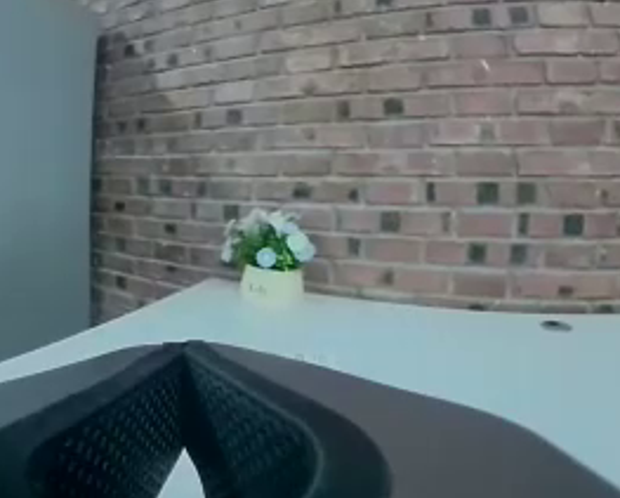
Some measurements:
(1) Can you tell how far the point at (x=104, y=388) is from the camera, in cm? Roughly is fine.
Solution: 8 centimeters
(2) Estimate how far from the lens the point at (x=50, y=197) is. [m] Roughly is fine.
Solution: 0.71 meters
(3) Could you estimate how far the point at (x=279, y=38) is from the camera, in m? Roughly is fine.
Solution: 0.72 meters
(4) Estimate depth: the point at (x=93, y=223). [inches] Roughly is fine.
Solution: 37 inches
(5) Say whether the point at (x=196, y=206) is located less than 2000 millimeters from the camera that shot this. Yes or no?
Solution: yes
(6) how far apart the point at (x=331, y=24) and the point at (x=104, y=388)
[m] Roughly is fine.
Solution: 0.81 meters
